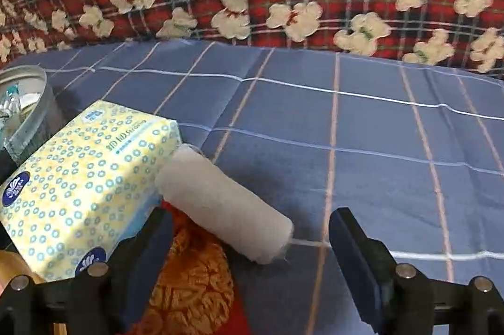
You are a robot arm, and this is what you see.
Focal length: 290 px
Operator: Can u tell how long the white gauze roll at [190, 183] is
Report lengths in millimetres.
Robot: roughly 80 mm
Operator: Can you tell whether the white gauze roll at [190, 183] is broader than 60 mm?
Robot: no
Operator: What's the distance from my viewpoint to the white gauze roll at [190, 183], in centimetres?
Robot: roughly 14.6 cm
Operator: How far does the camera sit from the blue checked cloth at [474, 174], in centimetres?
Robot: roughly 19.5 cm
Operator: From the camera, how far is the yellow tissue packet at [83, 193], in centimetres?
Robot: roughly 13.7 cm
